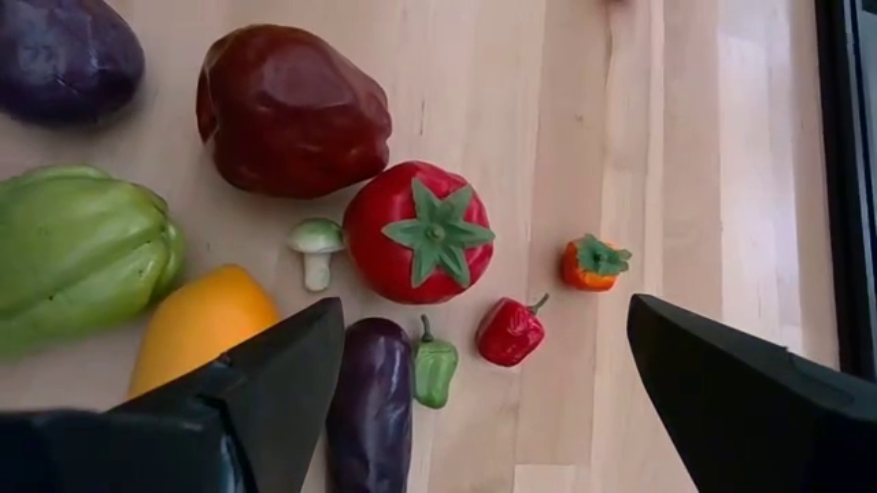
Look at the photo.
Operator: Which object is more distant from the gripper's fingertips, the red tomato at column 418, row 237 or the small green pepper at column 436, row 358?
Robot: The small green pepper.
Operator: The small red pepper at column 510, row 336 vs. the purple eggplant at column 370, row 410: which is farther from the gripper fingertips?
Robot: The small red pepper.
Operator: Is the orange pepper at column 592, row 262 to the left or right of the purple eggplant at column 370, row 410 in the image?
Robot: Right.
Operator: Advancing 8 cm: do the gripper fingertips stop short of the orange pepper at column 592, row 262?
Robot: Yes.
Operator: If the small green pepper at column 436, row 358 is your reference, is the orange pepper at column 592, row 262 up or down in this image?
Robot: Up.
